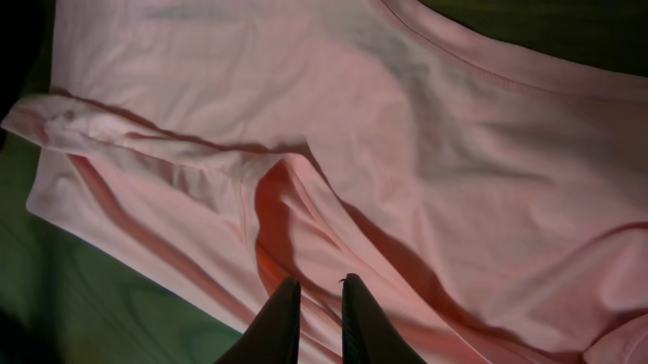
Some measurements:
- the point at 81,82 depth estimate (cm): 36
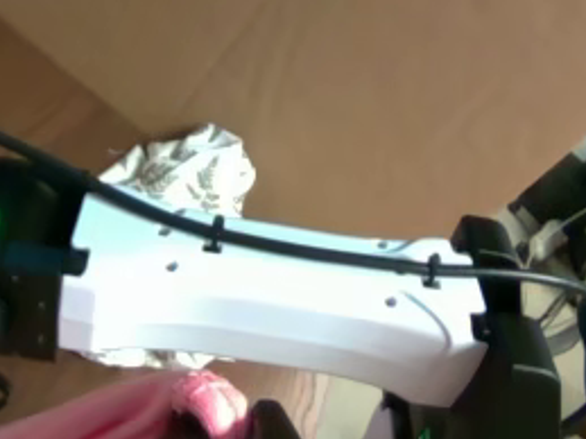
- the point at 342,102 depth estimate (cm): 95
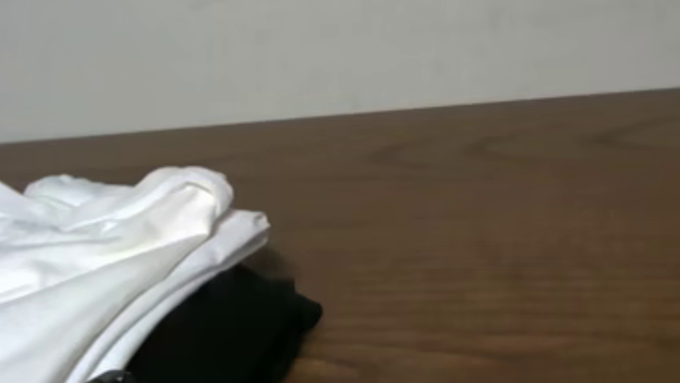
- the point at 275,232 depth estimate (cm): 46
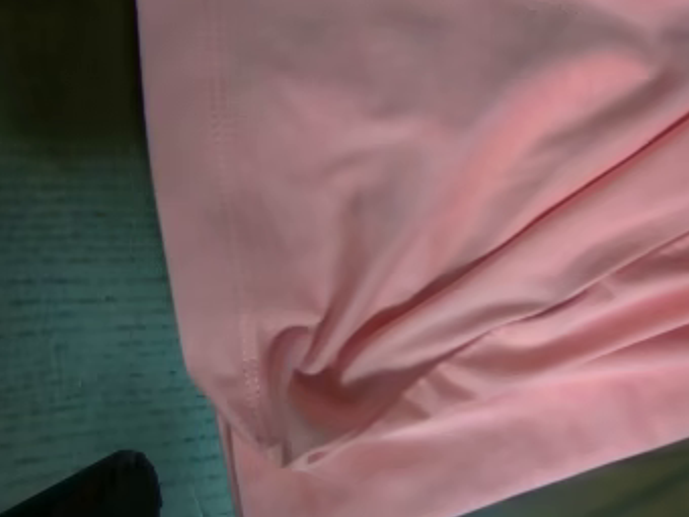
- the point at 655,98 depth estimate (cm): 19
